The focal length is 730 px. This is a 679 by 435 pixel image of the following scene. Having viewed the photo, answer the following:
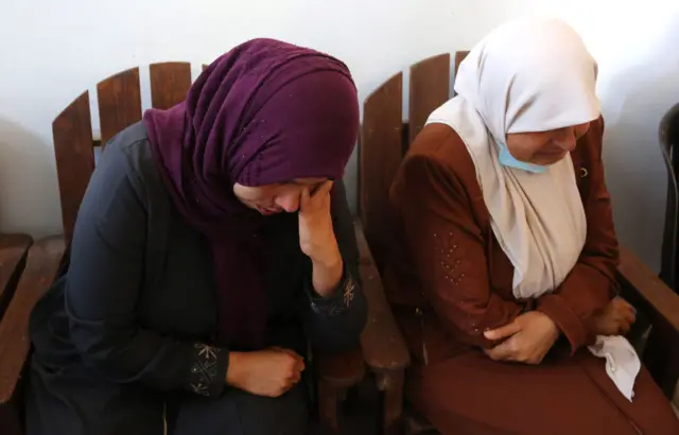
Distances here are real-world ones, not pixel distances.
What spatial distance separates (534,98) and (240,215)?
53cm

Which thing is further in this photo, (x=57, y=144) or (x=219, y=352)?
(x=57, y=144)

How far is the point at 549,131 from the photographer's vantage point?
1270mm

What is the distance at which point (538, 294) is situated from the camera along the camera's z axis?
4.75 ft

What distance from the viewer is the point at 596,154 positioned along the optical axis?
4.88 ft

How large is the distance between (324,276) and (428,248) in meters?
0.23

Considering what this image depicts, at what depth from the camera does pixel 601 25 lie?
1.70 meters

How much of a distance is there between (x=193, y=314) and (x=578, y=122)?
2.38 ft

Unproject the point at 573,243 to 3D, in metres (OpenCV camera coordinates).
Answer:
(0.46, 0.05, 1.44)

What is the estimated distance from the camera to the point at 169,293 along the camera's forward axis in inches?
48.1

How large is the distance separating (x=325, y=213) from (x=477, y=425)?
0.49 metres

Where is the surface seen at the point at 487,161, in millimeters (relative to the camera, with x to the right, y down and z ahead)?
(274, -103, 1356)

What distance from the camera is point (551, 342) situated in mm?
1396

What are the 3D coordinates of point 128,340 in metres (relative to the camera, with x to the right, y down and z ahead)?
(-0.34, 0.20, 1.19)

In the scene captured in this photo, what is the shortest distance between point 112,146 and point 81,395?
428mm

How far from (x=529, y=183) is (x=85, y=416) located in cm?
89

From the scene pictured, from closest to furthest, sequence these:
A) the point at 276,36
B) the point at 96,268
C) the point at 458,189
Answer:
the point at 96,268 < the point at 458,189 < the point at 276,36

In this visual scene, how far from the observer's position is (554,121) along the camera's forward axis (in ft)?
4.06

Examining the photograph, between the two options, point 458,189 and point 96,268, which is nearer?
point 96,268

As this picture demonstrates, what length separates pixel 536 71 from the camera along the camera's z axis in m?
1.22

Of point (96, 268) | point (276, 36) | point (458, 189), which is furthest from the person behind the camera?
point (276, 36)

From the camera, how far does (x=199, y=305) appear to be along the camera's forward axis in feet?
4.08

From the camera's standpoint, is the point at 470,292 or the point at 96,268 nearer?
the point at 96,268
